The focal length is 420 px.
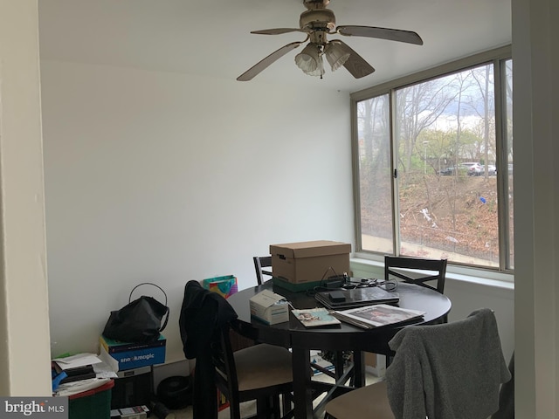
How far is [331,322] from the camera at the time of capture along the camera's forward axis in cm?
187

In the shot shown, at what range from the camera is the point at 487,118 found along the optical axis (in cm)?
311

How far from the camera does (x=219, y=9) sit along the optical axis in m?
2.22

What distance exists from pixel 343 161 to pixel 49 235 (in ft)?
8.91

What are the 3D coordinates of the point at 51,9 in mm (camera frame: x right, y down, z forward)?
(-1179, -1034, 2145)

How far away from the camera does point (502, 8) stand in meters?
2.32

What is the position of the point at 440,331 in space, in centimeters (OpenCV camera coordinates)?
(59, 44, 151)

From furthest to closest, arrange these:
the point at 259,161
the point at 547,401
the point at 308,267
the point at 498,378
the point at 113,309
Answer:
the point at 259,161, the point at 113,309, the point at 308,267, the point at 498,378, the point at 547,401

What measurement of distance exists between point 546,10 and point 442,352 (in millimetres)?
1141

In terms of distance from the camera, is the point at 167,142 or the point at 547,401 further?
the point at 167,142

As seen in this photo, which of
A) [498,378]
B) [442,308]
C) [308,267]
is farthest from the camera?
[308,267]

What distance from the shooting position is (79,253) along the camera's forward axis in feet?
9.86

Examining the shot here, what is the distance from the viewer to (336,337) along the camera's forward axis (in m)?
1.77

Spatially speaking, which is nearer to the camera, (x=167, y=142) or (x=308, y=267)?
(x=308, y=267)

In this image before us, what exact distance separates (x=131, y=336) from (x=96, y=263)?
0.62 m

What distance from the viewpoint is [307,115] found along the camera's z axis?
13.1 ft

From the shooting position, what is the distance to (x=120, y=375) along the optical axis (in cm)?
279

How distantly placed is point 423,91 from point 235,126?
166 cm

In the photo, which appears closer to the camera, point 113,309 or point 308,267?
point 308,267

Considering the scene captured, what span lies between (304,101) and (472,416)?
306 cm

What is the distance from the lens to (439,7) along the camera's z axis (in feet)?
7.55

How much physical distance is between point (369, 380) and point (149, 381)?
169 centimetres

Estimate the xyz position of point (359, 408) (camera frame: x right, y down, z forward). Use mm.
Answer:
(352, 875, 1829)
